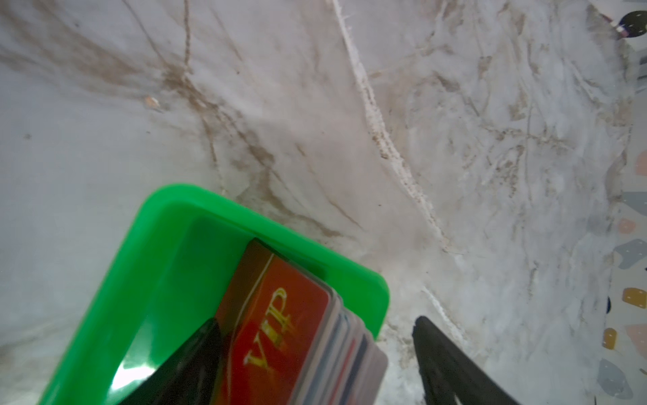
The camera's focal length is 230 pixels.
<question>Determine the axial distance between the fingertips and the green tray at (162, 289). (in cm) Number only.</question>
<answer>1.1</answer>
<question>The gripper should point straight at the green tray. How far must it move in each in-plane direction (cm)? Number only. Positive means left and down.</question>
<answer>(7.0, -1.0)</answer>
